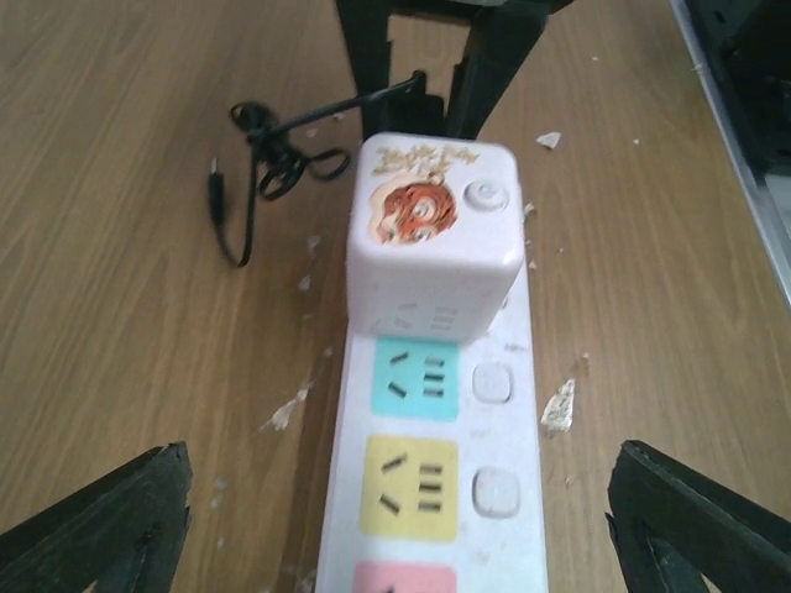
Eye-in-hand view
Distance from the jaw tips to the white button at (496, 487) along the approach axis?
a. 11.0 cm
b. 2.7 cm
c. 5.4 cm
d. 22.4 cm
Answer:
c.
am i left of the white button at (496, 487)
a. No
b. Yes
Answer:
b.
